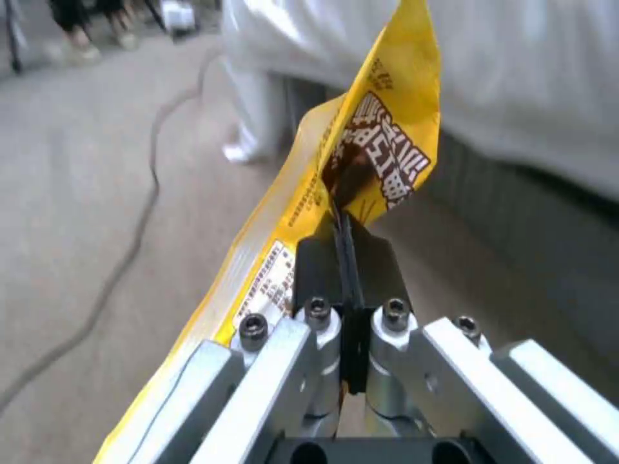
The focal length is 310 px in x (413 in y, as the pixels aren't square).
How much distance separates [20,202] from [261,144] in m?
0.619

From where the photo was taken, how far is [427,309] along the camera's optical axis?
0.513 metres

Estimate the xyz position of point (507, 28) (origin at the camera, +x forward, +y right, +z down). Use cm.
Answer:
(29.2, 18.4, -14.1)

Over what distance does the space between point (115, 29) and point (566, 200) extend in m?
1.827

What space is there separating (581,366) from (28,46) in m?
2.340

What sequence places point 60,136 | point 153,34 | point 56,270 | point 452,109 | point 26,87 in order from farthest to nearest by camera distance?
point 153,34 > point 26,87 > point 60,136 > point 56,270 > point 452,109

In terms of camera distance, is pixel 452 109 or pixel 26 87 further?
pixel 26 87

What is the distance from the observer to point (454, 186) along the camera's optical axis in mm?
621

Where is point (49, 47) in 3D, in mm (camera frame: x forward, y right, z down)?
(1441, -1203, -633)

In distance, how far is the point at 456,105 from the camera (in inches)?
14.63

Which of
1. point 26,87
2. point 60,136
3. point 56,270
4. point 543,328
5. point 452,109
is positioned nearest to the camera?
point 452,109

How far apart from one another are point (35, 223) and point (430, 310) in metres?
0.879

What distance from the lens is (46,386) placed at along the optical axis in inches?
19.07

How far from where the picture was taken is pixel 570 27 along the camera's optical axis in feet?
0.835

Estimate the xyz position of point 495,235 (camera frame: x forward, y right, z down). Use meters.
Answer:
(0.577, 0.339, 0.007)

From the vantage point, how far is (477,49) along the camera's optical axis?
12.65 inches

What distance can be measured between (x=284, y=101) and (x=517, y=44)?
21.57 inches

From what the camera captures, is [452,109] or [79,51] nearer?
[452,109]

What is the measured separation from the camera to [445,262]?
0.568m

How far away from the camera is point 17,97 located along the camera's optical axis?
1220 mm

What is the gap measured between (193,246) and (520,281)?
60.9 centimetres

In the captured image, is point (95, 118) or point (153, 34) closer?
point (95, 118)

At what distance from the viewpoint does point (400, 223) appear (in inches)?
25.10
